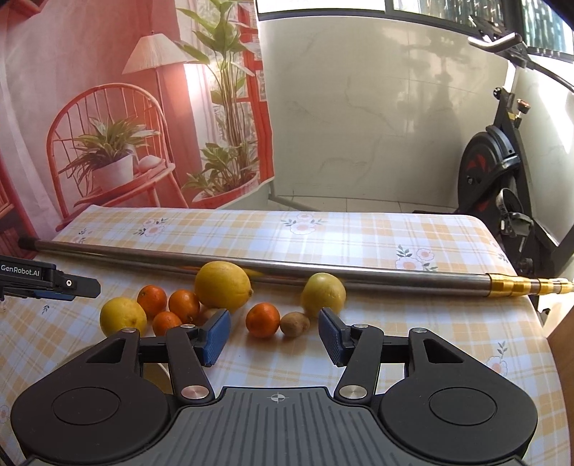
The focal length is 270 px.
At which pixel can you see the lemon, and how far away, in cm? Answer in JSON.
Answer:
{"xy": [122, 317], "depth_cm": 22.8}

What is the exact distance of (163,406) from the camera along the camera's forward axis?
0.046 m

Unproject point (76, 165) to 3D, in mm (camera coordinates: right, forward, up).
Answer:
(-606, 586, 209)

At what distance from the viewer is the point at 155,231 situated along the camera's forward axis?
1.459ft

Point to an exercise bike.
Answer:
(503, 172)

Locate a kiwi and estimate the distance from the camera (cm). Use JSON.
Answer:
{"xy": [295, 324], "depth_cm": 24.6}

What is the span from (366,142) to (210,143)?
756 millimetres

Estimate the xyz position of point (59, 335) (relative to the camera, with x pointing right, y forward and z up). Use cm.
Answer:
(-31.7, 25.3, -13.7)

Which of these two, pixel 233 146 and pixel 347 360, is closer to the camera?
pixel 347 360

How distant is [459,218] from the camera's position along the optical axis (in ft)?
1.369

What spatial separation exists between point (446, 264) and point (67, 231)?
0.760 metres

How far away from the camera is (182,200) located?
936mm

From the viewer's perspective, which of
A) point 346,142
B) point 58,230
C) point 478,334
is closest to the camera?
point 478,334

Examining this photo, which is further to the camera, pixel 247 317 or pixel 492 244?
pixel 492 244

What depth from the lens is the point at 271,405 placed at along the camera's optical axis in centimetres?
5.1

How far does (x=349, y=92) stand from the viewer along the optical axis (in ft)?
3.699

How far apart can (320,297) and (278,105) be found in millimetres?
1180

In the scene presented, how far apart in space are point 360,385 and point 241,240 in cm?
35.6

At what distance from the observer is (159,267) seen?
1.117 feet

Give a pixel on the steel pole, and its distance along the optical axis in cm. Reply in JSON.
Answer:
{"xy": [287, 271], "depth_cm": 30.3}

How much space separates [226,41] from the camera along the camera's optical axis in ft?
2.670
